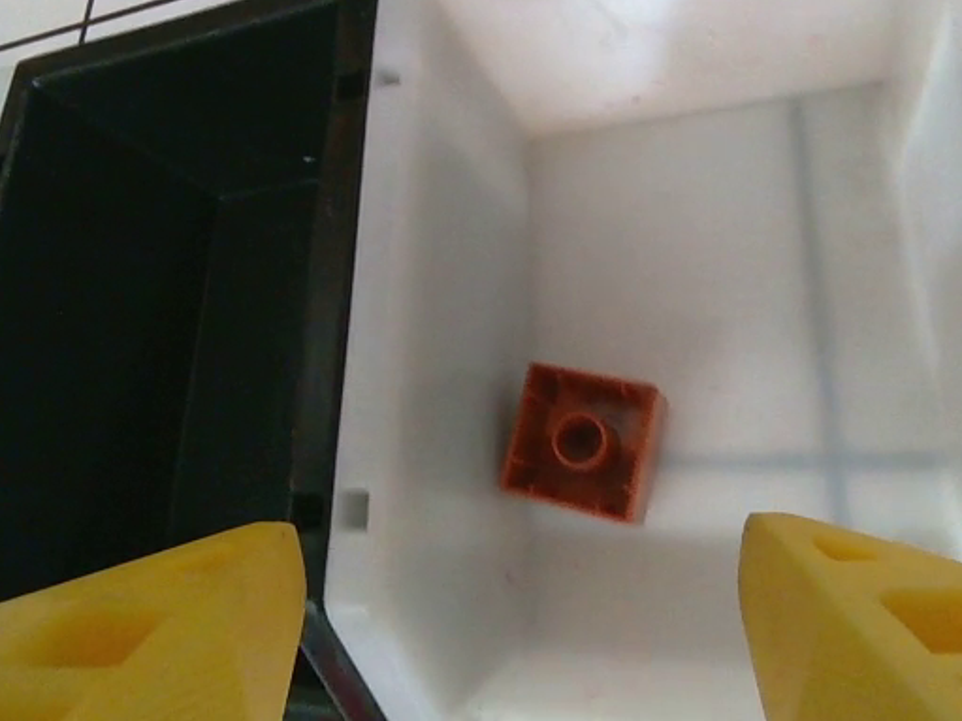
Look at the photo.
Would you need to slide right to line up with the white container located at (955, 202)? yes
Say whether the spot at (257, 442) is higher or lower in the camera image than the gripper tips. The spot at (257, 442) is higher in the camera image.
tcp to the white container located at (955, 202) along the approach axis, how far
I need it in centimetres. Approximately 6.3 centimetres.
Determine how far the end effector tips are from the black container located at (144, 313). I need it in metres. Looks like 0.183 metres.
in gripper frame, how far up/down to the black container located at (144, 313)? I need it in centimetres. In the tool frame, the vertical correction needed to align with the black container located at (144, 313) is 4.0 centimetres down.
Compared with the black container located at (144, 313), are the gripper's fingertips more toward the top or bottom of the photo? The gripper's fingertips are closer to the bottom edge than the black container located at (144, 313).
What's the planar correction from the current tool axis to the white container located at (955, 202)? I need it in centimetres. The gripper should go 8.3 centimetres to the right and 2.4 centimetres up.
